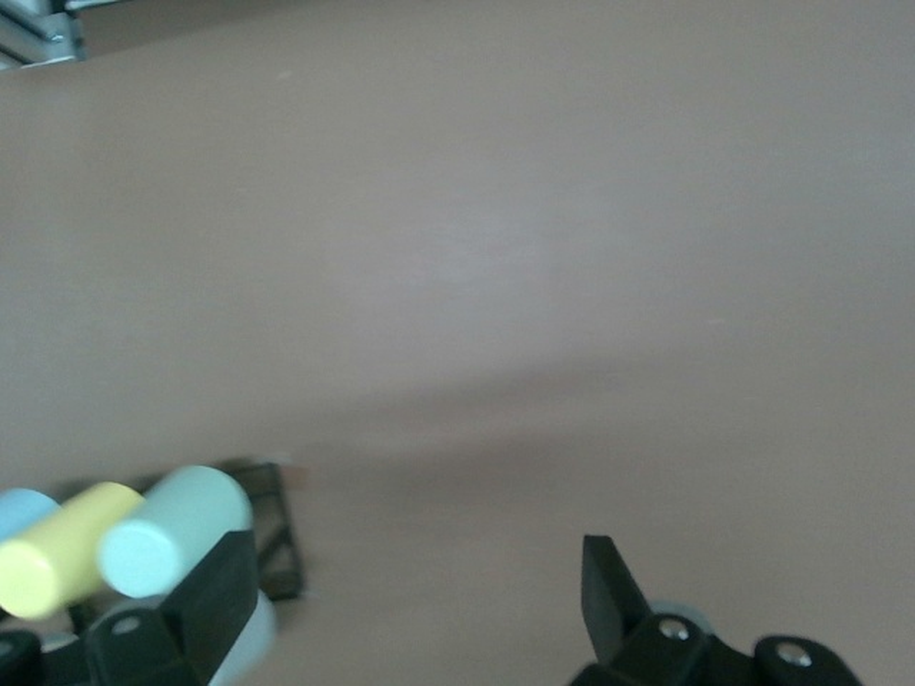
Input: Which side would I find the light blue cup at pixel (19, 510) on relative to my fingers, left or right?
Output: Left.
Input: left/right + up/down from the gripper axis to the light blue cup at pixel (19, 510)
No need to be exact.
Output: 33 cm to the left, 10 cm down.
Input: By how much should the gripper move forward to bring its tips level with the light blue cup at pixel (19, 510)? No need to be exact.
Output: 26 cm.
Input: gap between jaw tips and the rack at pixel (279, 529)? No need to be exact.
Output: 40 cm.
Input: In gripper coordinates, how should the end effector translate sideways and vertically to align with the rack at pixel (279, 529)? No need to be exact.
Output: 16 cm to the left, 15 cm down.
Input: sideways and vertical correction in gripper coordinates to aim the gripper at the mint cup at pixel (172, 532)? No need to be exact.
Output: 18 cm to the left, 9 cm down.
